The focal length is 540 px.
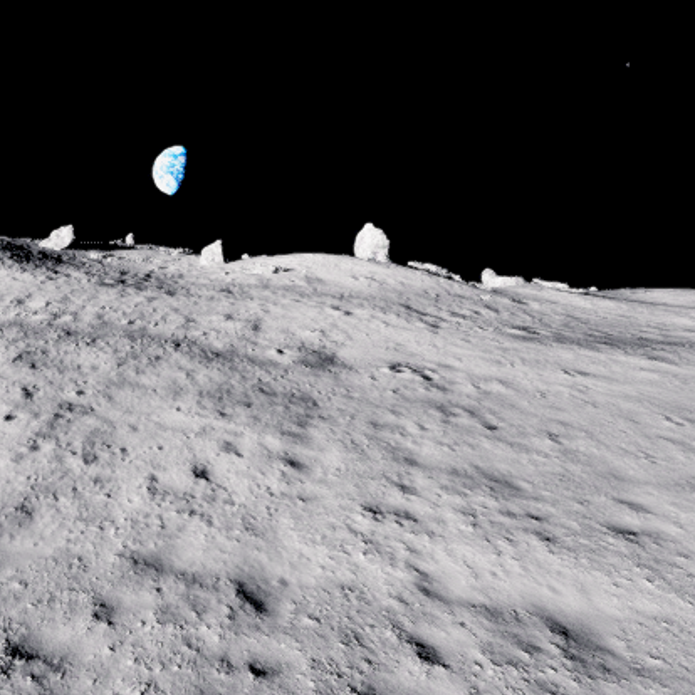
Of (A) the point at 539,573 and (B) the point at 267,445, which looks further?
(B) the point at 267,445

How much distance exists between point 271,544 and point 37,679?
3.75m

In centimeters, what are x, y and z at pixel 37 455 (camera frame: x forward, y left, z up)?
(1096, 677, -239)

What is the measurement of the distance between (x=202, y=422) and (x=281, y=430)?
82.3 inches

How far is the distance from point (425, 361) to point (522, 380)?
3.43 metres

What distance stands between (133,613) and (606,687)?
567cm

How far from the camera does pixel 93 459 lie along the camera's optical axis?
1098cm

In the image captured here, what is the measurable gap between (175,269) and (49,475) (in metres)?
40.1

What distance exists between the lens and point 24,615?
6.36m

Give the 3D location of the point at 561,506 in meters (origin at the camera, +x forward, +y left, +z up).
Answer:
(10.24, -3.87, -2.96)

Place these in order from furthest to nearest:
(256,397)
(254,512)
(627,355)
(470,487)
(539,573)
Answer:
(627,355) > (256,397) > (470,487) > (254,512) > (539,573)

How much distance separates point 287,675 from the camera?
19.2ft

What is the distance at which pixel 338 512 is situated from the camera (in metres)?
9.52

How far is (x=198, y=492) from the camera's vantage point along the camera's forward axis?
32.5 feet

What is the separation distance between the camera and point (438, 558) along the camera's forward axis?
8427mm

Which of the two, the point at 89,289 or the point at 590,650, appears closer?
the point at 590,650

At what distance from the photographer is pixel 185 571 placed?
25.0ft

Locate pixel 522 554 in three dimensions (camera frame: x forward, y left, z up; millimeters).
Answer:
(8670, -2707, -3294)

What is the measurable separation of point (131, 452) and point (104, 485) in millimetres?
1573

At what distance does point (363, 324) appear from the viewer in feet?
86.2

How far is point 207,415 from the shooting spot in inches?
542

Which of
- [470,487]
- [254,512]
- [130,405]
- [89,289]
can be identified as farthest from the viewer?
[89,289]

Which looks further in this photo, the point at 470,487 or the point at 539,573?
the point at 470,487
